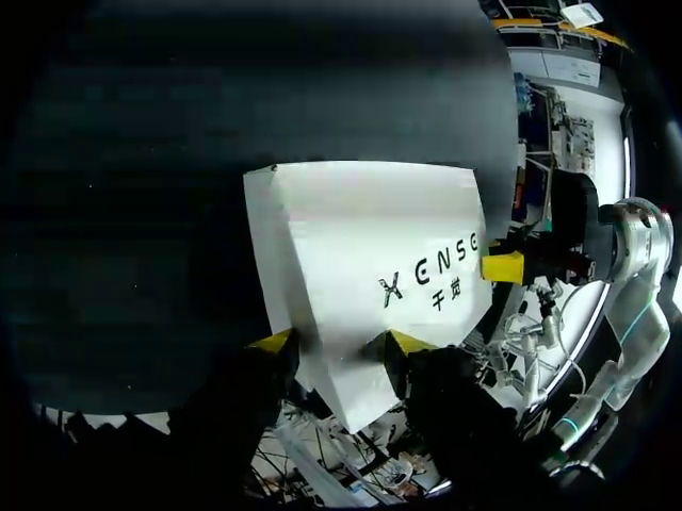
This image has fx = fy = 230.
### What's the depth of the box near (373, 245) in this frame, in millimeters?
roughly 111 mm

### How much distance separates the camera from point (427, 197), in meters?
roughly 0.135 m

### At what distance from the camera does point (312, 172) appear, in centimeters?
roughly 9.3 cm

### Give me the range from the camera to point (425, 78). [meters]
roughly 0.167 m

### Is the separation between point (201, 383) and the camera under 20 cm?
yes

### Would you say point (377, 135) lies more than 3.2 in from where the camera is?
yes

